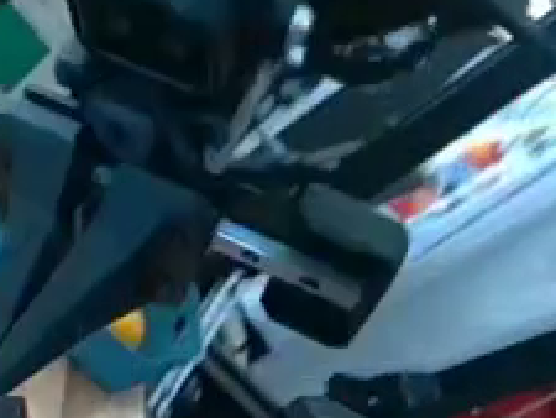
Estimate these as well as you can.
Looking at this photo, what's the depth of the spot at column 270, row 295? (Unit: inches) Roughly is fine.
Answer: Roughly 11 inches
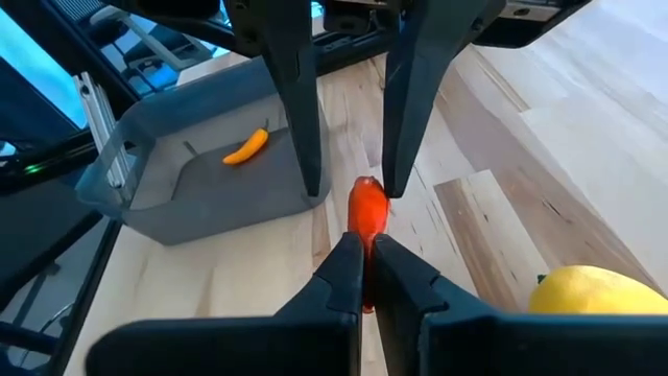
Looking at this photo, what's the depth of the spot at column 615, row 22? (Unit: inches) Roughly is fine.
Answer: Roughly 12 inches
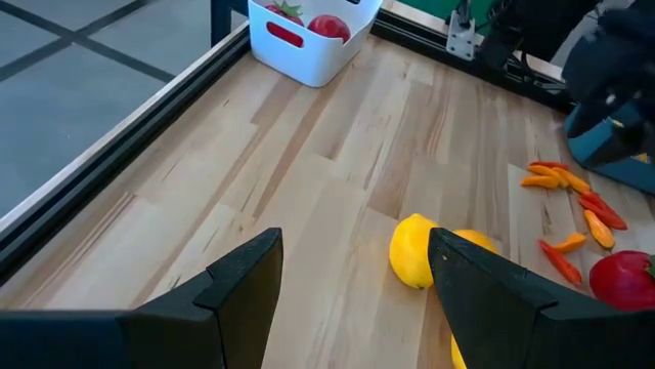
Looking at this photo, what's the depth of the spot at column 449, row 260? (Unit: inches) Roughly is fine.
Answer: Roughly 4 inches
